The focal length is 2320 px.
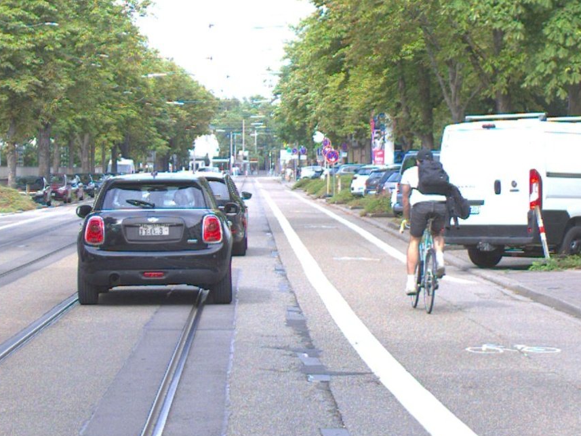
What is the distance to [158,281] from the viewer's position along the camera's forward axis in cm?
2446

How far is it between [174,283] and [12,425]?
10744 mm

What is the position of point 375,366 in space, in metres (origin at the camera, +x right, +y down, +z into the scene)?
(0.66, 1.14, 18.02)

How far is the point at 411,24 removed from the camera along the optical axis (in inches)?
2828

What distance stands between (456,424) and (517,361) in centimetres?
486

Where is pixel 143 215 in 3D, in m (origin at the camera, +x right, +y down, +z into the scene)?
(-1.55, -0.02, 24.48)

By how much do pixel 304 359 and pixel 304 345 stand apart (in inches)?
58.2

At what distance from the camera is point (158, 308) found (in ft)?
81.4

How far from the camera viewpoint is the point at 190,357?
1867 cm

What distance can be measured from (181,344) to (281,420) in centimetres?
579

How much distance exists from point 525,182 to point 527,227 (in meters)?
0.70

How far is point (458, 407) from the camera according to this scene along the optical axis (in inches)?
589

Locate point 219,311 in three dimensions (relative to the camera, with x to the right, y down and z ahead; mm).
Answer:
(-750, 982, 24459)

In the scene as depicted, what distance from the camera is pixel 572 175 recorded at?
114ft

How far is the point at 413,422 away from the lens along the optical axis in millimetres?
13998

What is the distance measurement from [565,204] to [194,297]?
9.46 m

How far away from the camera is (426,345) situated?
2016 cm

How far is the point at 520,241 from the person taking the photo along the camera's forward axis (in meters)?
35.3
